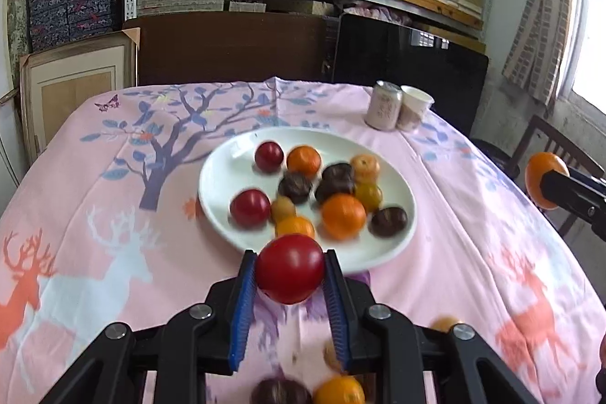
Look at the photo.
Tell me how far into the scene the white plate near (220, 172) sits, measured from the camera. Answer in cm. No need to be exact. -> 33 centimetres
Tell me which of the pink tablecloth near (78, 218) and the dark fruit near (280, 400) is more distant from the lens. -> The pink tablecloth
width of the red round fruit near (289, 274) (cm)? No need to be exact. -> 3 centimetres
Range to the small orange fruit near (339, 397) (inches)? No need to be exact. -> 6 inches
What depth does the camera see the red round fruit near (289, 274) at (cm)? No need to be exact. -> 11 centimetres
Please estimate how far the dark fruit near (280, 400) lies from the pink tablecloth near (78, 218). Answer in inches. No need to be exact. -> 11 inches
